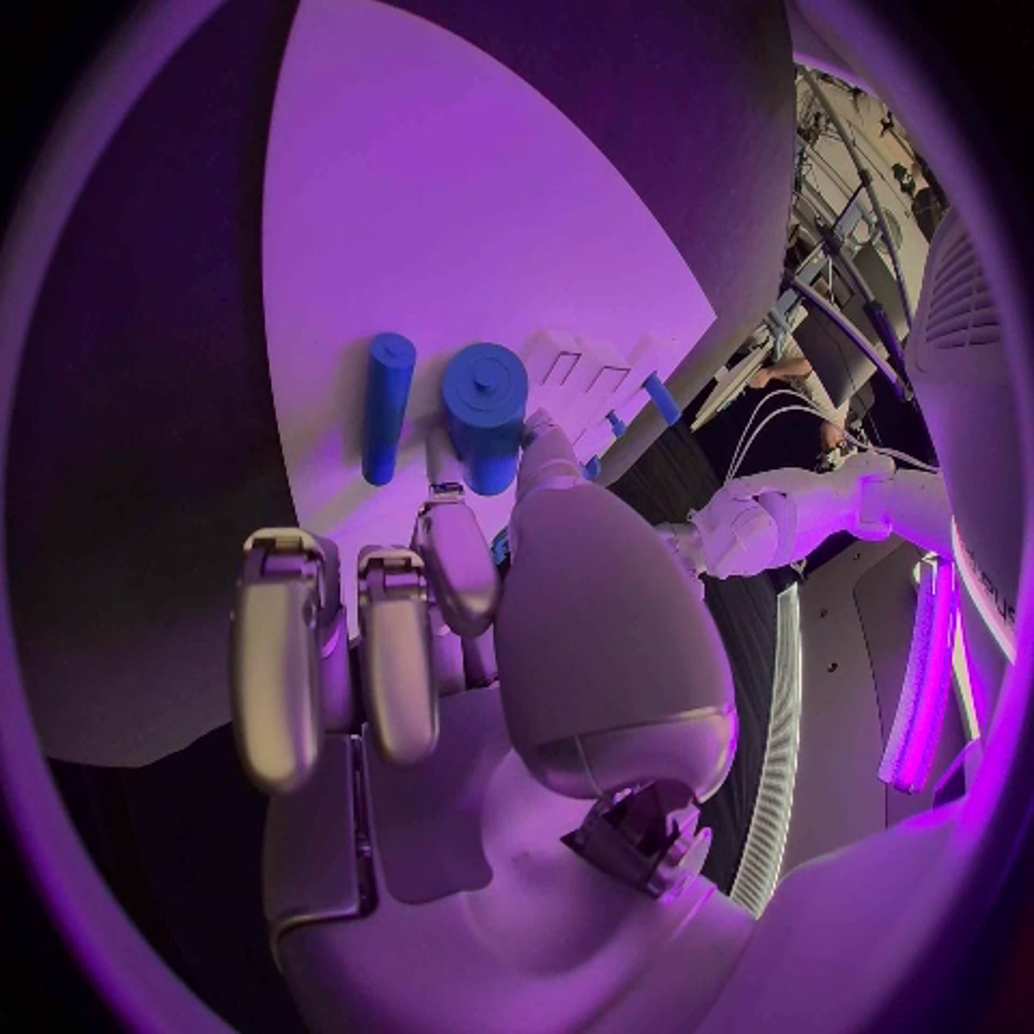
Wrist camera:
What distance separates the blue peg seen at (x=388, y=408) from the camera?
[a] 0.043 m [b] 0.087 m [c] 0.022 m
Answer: b
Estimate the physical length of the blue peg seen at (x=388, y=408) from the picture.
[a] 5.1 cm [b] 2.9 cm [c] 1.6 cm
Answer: a
